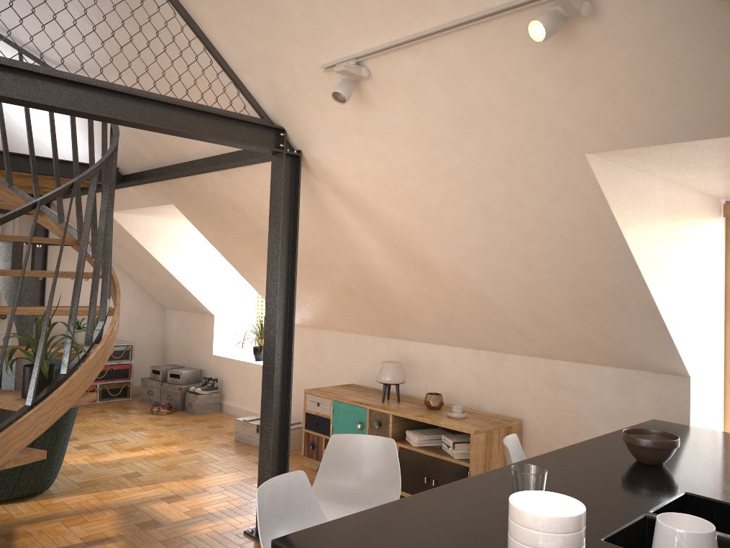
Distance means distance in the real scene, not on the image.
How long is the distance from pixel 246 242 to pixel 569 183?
10.4ft

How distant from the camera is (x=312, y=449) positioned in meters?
5.34

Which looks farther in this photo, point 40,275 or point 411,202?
point 40,275

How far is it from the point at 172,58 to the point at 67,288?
4691mm

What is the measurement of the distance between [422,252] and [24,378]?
8.00ft

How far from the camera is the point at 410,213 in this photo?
3.92 meters

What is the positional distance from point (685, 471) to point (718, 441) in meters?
0.62

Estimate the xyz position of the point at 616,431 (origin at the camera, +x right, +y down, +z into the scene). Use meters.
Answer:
(1.18, 0.74, 3.03)

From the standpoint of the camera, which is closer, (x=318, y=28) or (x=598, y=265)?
(x=318, y=28)

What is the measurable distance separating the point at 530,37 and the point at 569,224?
122 centimetres

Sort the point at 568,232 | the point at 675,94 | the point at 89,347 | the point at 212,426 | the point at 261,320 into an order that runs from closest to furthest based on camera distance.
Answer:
the point at 675,94 < the point at 568,232 < the point at 89,347 < the point at 212,426 < the point at 261,320

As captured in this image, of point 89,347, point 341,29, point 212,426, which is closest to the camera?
point 341,29

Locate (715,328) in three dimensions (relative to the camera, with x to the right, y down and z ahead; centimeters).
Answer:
(224, 35, 410)

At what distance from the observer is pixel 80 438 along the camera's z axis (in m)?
6.03

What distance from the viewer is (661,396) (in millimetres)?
3912

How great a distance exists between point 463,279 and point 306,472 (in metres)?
2.19

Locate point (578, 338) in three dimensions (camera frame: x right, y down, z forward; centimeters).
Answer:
(136, 41, 407)

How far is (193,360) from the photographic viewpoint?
7.96 m

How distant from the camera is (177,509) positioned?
4.34 m

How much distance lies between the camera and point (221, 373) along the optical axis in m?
7.48

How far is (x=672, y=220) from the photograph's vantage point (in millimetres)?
3585

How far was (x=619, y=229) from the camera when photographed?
3.13 m

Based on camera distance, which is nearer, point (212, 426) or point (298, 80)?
point (298, 80)
